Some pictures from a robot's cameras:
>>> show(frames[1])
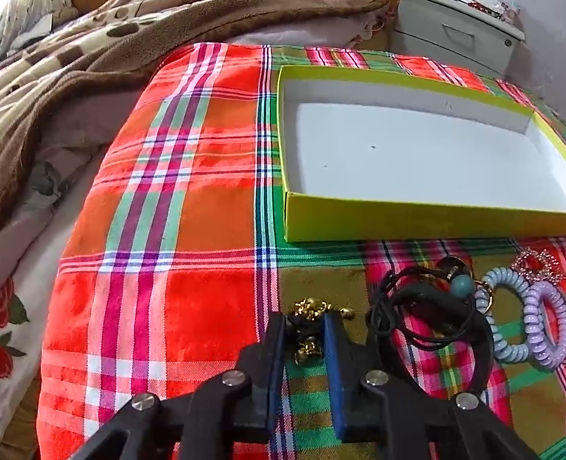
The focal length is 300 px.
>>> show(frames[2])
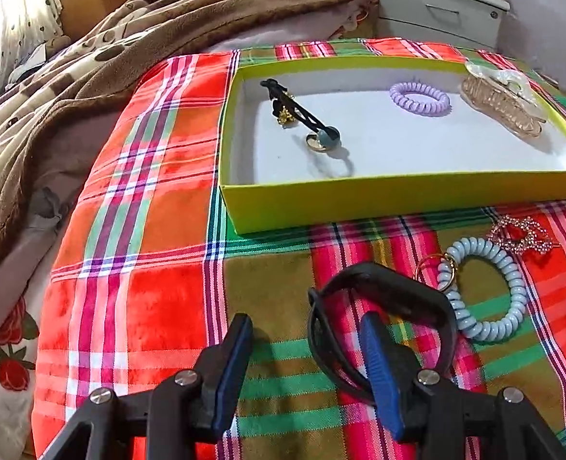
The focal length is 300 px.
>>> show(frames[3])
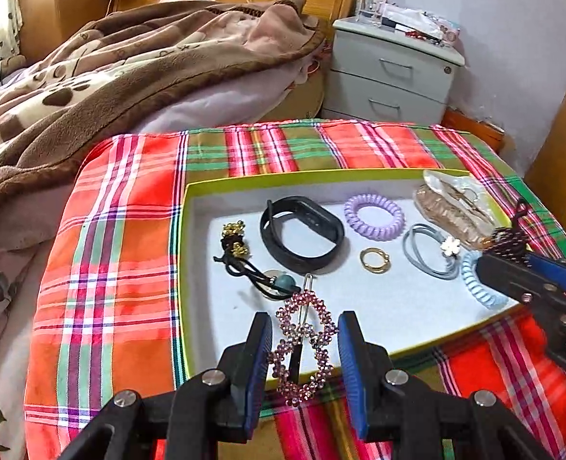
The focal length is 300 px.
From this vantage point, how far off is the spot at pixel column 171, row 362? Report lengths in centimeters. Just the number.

15.5

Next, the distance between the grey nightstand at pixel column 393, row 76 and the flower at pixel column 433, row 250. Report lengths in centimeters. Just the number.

74.0

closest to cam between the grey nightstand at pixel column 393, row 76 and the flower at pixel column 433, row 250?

flower

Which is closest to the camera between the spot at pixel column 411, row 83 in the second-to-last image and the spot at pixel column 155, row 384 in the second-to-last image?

spot at pixel column 155, row 384 in the second-to-last image

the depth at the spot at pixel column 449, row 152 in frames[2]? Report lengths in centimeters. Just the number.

17.7

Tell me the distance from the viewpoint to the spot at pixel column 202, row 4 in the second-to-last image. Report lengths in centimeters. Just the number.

74.2

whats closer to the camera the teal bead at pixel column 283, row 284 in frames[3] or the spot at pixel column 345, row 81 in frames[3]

teal bead at pixel column 283, row 284 in frames[3]

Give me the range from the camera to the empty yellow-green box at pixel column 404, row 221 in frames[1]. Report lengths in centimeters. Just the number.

13.6

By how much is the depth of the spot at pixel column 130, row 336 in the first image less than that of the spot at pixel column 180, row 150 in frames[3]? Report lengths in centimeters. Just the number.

17.4

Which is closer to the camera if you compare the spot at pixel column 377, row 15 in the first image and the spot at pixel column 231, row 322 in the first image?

spot at pixel column 231, row 322 in the first image

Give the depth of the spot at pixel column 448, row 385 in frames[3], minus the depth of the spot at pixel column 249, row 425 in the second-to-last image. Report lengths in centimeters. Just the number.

5.1

